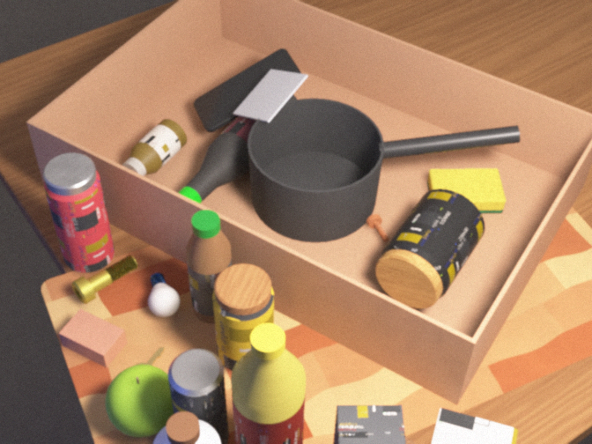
Question: Tell me how far into the scene the bottle at pixel column 156, row 148 sits, measured from the camera. A rough figure will do. Use a full sentence.
Answer: The camera is separated from the bottle at pixel column 156, row 148 by 119 centimetres.

Question: What's the z-distance of the block at pixel column 93, row 337 from the camera? A rough figure will do. Use a full sentence.
Answer: Along the camera's viewing axis, the block at pixel column 93, row 337 is 101 centimetres out.

Question: Estimate the distance that separates the bolt at pixel column 376, row 225 and the phone at pixel column 238, row 89. A rough figure will do. Use a full sentence.
Answer: The distance separating the bolt at pixel column 376, row 225 and the phone at pixel column 238, row 89 is roughly 28 centimetres.

Question: Tell me the distance from the viewpoint to the phone at pixel column 238, row 89. A rough figure will do. Use a full sentence.
Answer: The camera's distance to the phone at pixel column 238, row 89 comes out to 125 centimetres.

Question: Along the viewing direction, how far away is pixel column 60, row 46? A rough figure will do. Use a full sentence.
Answer: The camera is separated from pixel column 60, row 46 by 140 centimetres.

Question: How far is pixel column 270, row 117 from me, looking through this camera? A rough figure will do. Use a full sentence.
Answer: Pixel column 270, row 117 is at a depth of 114 centimetres.

Question: Checking: how far is pixel column 320, row 260 from my camera right now? A rough figure will do. Use a full sentence.
Answer: The range from the camera to pixel column 320, row 260 is 112 centimetres.

